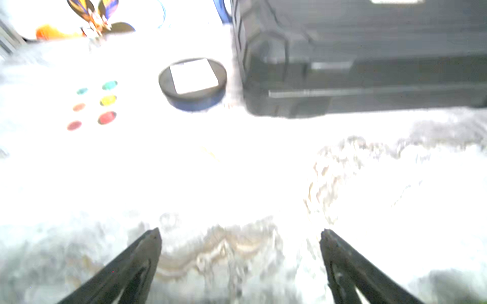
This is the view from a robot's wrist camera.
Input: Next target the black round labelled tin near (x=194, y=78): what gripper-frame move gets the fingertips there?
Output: 5 centimetres to the left; 6 centimetres up; 15 centimetres forward
